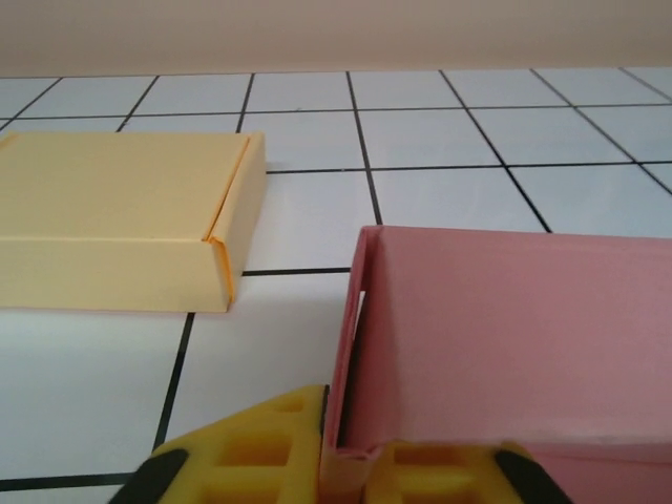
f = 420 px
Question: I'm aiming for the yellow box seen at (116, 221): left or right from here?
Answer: left

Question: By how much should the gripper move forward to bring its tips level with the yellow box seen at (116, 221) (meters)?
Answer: 0.103

